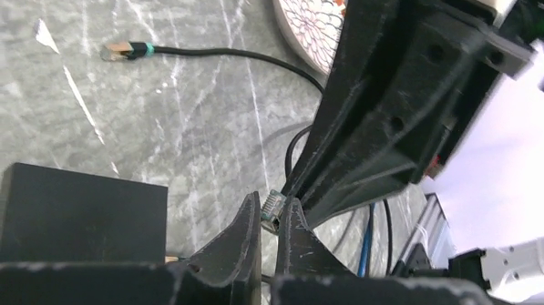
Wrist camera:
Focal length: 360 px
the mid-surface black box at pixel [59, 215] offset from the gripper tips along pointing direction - 2.8 cm
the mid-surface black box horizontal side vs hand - Left
